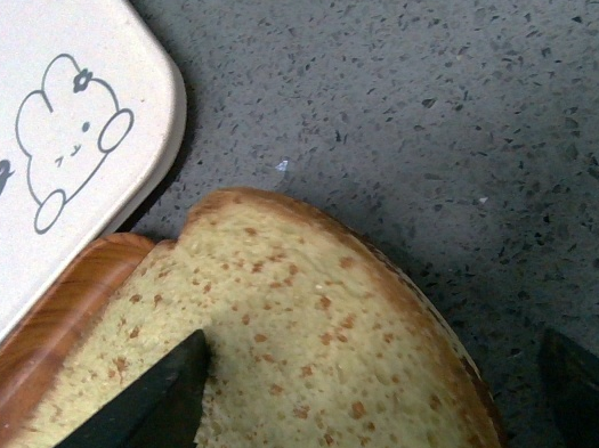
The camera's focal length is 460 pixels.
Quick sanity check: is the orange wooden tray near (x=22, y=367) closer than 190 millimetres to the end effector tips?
yes

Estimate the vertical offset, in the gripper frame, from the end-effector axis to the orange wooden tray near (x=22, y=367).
down 63 millimetres

